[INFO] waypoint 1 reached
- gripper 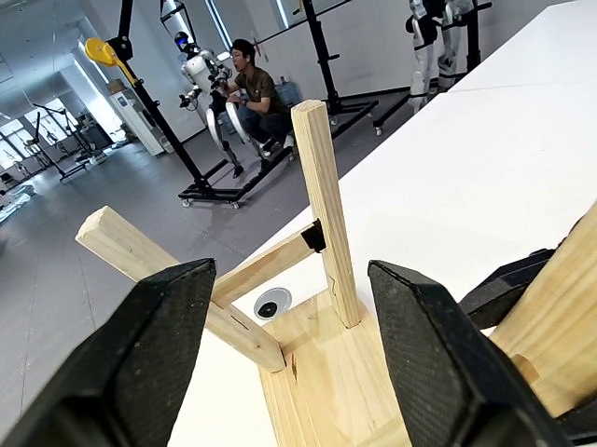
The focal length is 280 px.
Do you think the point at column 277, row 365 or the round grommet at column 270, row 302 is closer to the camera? point at column 277, row 365
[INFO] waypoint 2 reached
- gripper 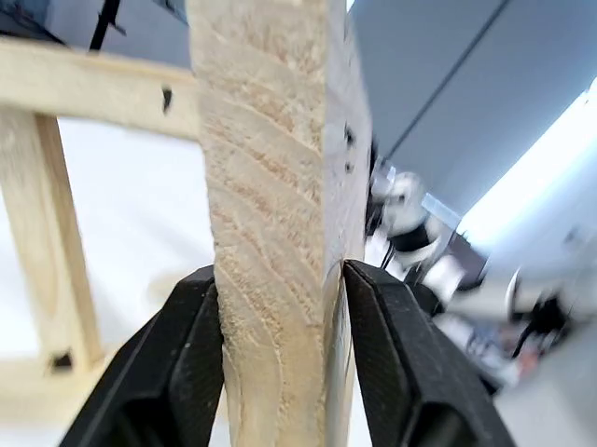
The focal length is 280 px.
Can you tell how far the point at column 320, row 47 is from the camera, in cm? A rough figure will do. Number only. 6
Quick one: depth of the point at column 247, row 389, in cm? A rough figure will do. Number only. 8
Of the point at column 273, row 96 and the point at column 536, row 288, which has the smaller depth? point at column 273, row 96
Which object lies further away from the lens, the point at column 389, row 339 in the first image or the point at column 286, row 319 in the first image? point at column 286, row 319 in the first image
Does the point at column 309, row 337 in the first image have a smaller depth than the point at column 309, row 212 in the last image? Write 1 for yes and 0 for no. 0
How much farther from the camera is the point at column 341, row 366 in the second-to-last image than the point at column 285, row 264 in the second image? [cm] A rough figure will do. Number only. 22
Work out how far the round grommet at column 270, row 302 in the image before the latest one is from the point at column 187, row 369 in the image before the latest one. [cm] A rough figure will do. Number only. 33
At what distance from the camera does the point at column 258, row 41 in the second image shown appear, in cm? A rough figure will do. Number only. 6
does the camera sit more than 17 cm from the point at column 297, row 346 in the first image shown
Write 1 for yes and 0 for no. 1
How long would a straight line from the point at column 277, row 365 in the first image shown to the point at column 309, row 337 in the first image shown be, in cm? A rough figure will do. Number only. 5
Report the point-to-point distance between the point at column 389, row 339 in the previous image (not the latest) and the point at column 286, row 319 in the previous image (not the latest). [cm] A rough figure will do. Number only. 29
